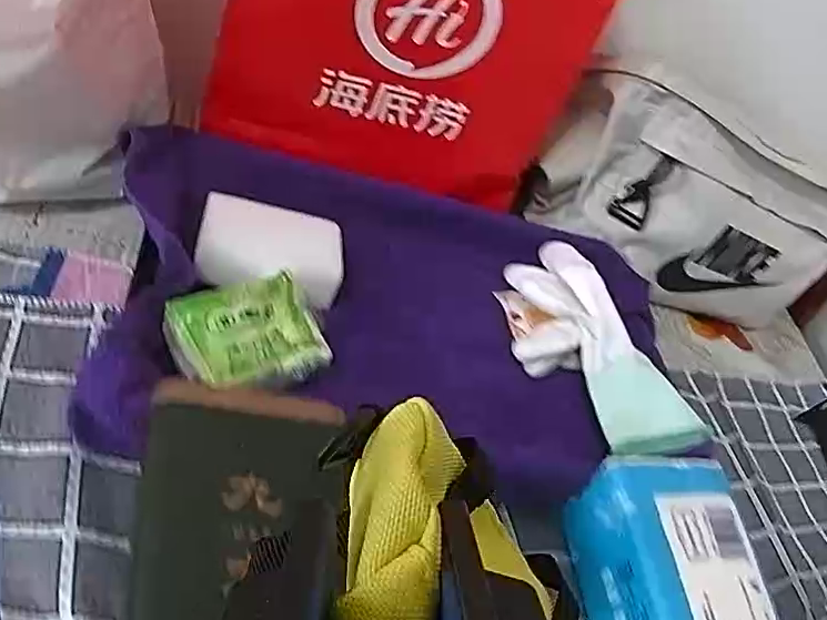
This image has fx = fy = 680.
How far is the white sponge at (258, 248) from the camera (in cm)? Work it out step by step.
Physical size ≈ 8.2 cm
Endpoints: (198, 234), (343, 270)
Apparent size = √((343 − 198)² + (270 − 234)²) = 149 px
Depth = focal length × physical size ÷ apparent size = 680 × 8.2 ÷ 149 = 37.4 cm
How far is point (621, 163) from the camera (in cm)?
48.3
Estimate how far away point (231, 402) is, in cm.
25.9
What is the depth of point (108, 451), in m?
0.281
